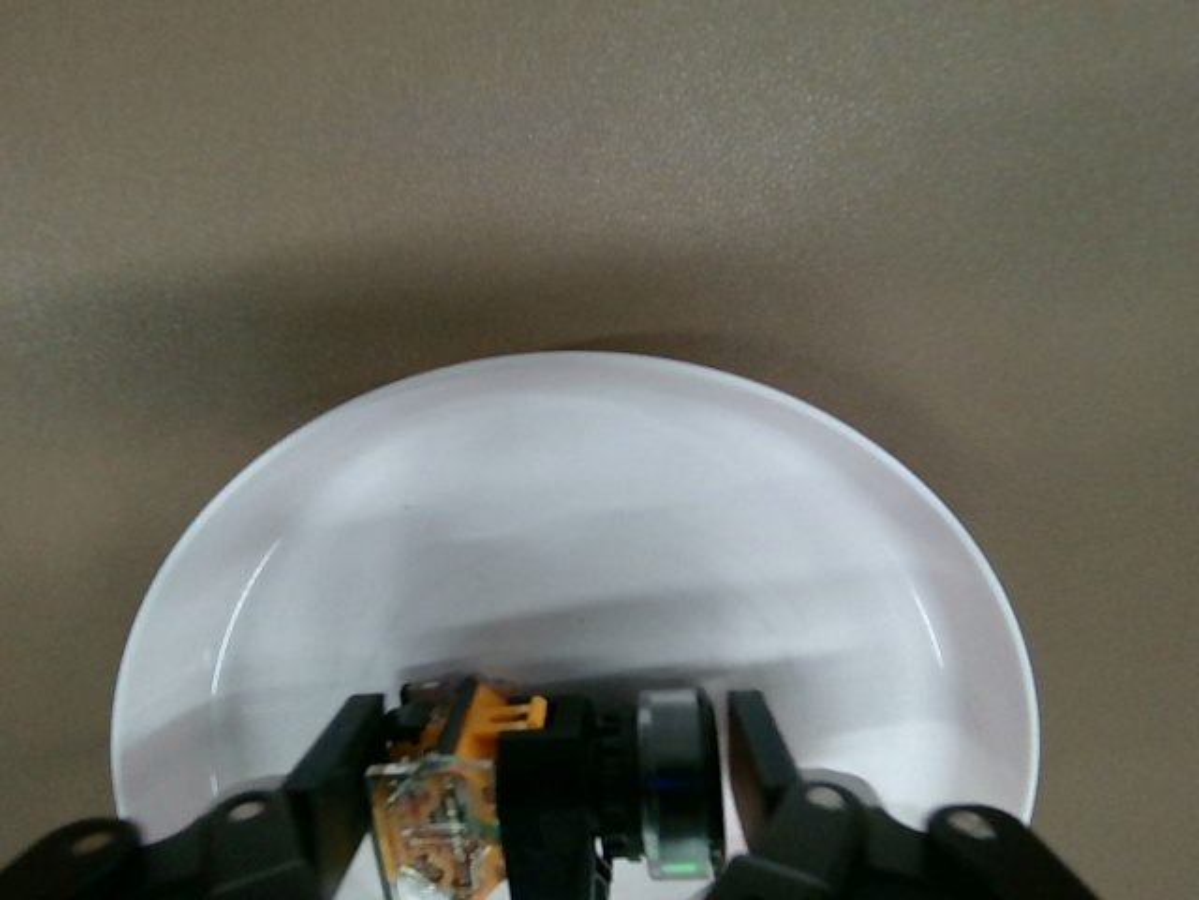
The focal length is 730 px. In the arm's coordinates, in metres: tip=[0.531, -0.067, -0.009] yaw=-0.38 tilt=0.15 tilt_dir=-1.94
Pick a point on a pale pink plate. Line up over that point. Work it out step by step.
Pale pink plate: pixel (564, 505)
Going straight down, the gripper lands at: (555, 716)
Error right in the picture ≈ 0.004 m
Error up in the picture ≈ 0.052 m
Picture right, in the arm's axes = (cos(yaw), sin(yaw)) = (cos(-0.38), sin(-0.38)) = (0.929, -0.371)
Picture up, in the arm's axes = (-sin(yaw), cos(yaw)) = (0.371, 0.929)
Move = error right × picture right + error up × picture up = 0.004 × (0.929, -0.371) + 0.052 × (0.371, 0.929) = (0.023, 0.047) m
New position = tip + move = (0.531, -0.067) + (0.023, 0.047) = (0.554, -0.020) m
Distance to move = √(0.023² + 0.047²) = 0.052 m
Lined up already (within 0.02 m)? 0.052 ≥ 0.02, so no
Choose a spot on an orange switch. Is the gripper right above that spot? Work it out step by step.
Orange switch: pixel (489, 771)
Going straight down, the gripper lands at: (555, 716)
Error right in the picture ≈ -0.011 m
Error up in the picture ≈ 0.006 m (measured parallel to the ground, though from here the point appears below the landing spot)
Picture right, in the arm's axes = (cos(yaw), sin(yaw)) = (cos(-0.38), sin(-0.38)) = (0.929, -0.371)
Picture up, in the arm's axes = (-sin(yaw), cos(yaw)) = (0.371, 0.929)
Move = error right × picture right + error up × picture up = -0.011 × (0.929, -0.371) + 0.006 × (0.371, 0.929) = (-0.008, 0.010) m
New position = tip + move = (0.531, -0.067) + (-0.008, 0.010) = (0.523, -0.057) m
Distance to move = √((-0.008)² + 0.010²) = 0.013 m
Lined up (within 0.02 m)? 0.013 < 0.02, so yes
